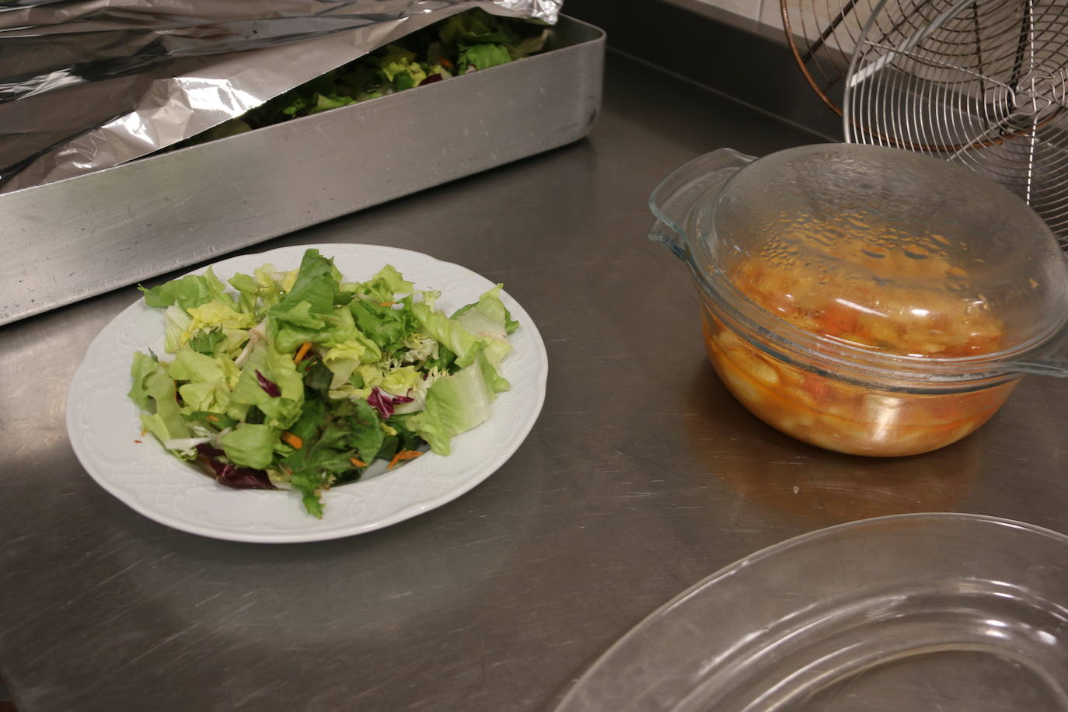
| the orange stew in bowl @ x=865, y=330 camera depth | 0.610 m |
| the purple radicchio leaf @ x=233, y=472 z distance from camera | 0.624 m |
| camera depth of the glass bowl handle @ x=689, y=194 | 0.727 m |
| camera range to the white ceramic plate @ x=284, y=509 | 0.600 m |
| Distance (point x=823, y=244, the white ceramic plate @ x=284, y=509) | 0.317 m |
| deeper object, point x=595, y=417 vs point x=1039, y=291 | point x=595, y=417 |
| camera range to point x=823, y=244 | 0.627 m |
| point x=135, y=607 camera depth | 0.609 m |
